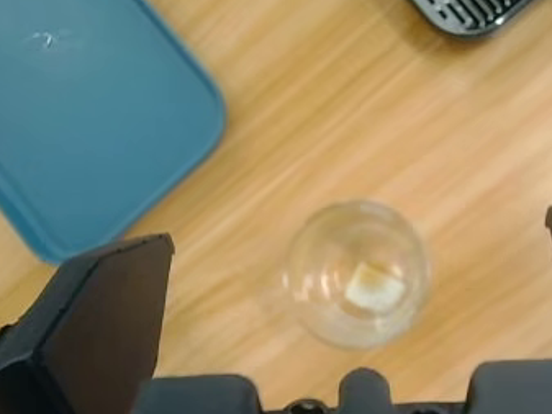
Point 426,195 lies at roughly 297mm from the camera.
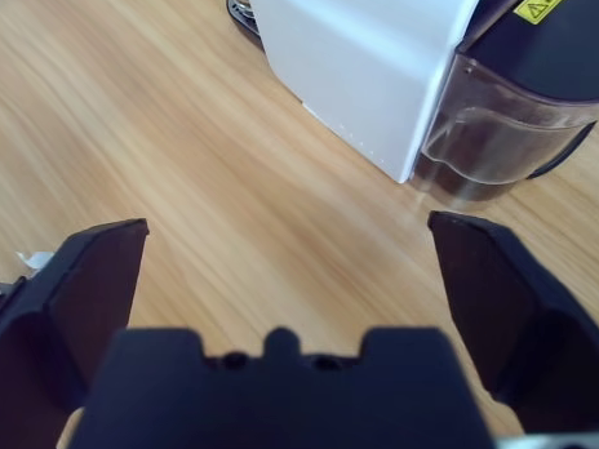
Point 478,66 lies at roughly 181mm from the camera.
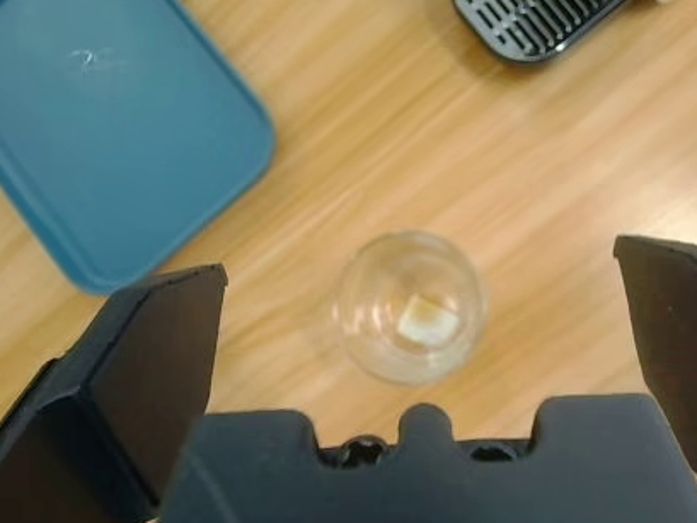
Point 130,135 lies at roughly 362mm from the camera.
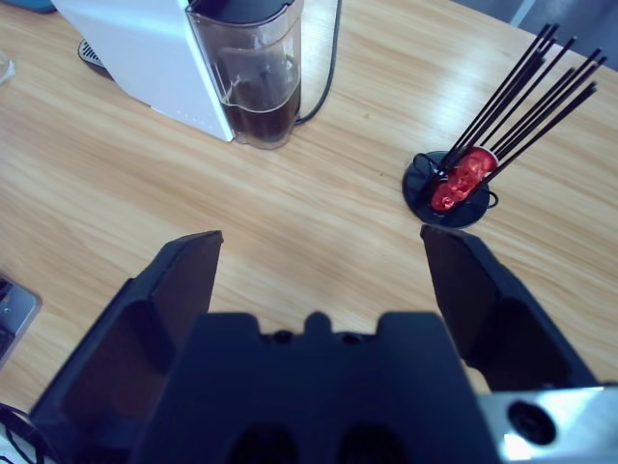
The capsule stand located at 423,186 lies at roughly 367mm from the camera.
